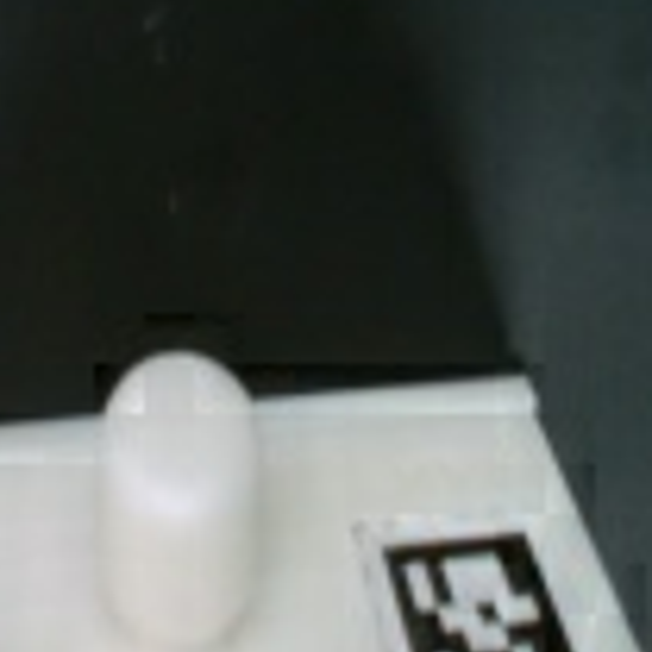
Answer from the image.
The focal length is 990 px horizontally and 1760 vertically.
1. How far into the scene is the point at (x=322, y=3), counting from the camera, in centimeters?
13.4 cm
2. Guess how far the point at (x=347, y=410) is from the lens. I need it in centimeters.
15.1 cm
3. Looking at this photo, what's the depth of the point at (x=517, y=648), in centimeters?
12.9 cm
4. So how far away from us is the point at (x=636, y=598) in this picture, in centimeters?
17.8 cm
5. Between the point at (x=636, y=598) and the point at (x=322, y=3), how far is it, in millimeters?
85 mm
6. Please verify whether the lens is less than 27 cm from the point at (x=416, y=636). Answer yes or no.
yes
